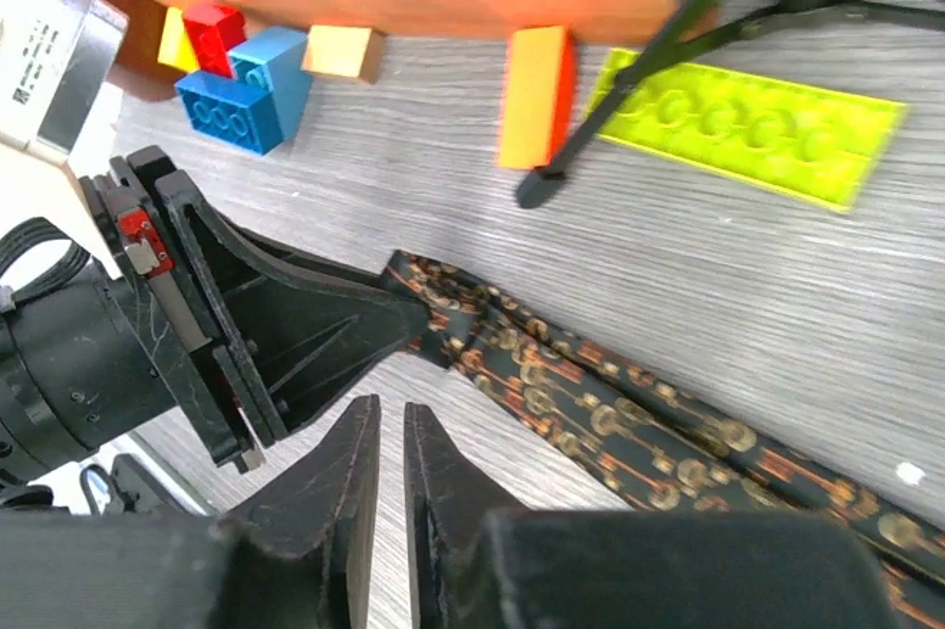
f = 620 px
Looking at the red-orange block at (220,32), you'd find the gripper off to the right in this shot.
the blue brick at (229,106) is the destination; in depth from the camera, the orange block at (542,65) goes farther
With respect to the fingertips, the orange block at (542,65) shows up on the right side of the frame.
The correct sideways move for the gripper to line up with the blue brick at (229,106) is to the left.
